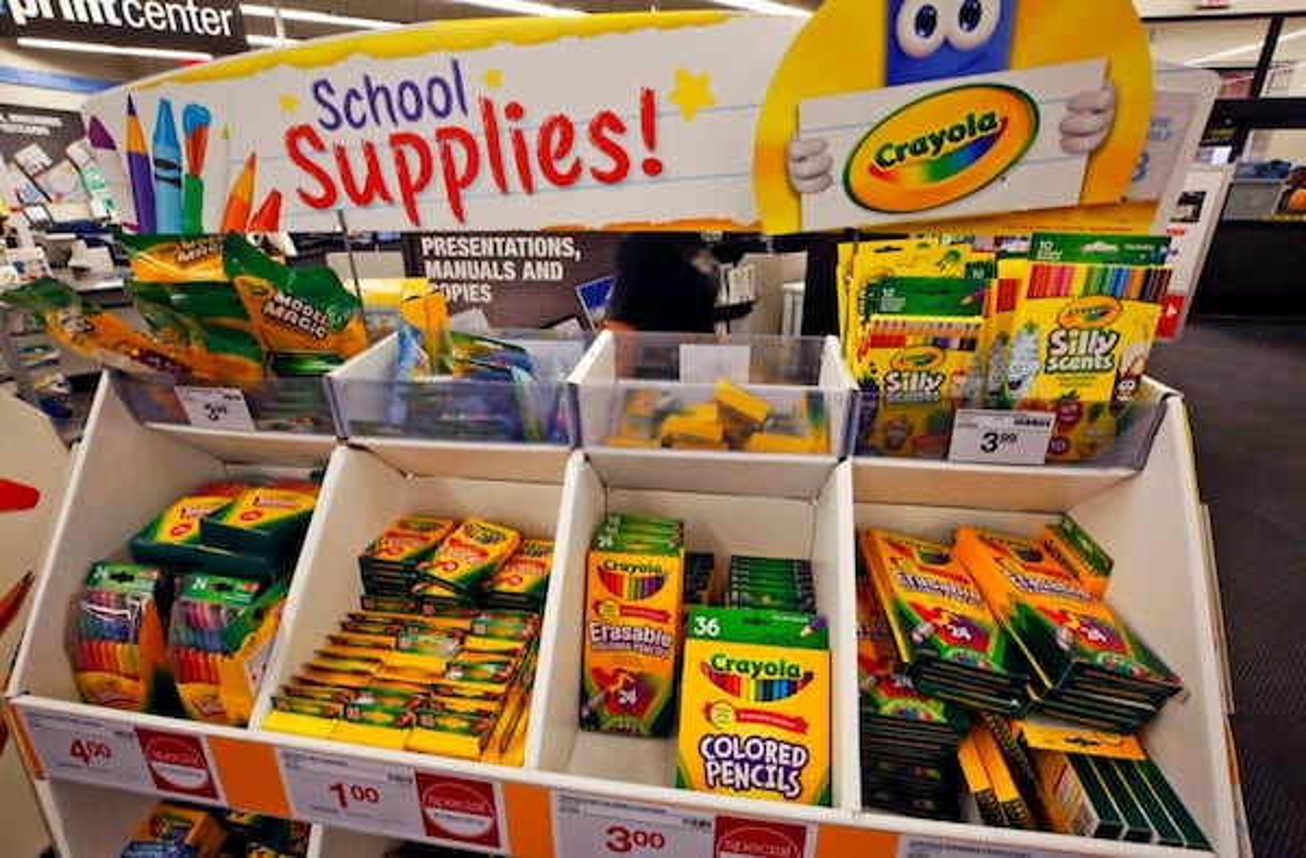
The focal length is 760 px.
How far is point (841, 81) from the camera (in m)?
0.581
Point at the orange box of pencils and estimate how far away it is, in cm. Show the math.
Pixel: (632, 632)
Opposite edges: (625, 732), (641, 530)
Apparent span = √((641 − 625)² + (732 − 530)²) = 203 px
True span ≈ 20.8 cm
Depth = focal length × true span ÷ apparent span = 760 × 20.8 ÷ 203 = 77.9 cm
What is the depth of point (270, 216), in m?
0.755
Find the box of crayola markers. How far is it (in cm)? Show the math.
Pixel: (1085, 334)
Opposite edges: (1054, 460), (1109, 236)
Apparent span = √((1109 − 1054)² + (460 − 236)²) = 231 px
True span ≈ 19.7 cm
Depth = focal length × true span ÷ apparent span = 760 × 19.7 ÷ 231 = 64.8 cm
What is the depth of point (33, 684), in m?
0.752
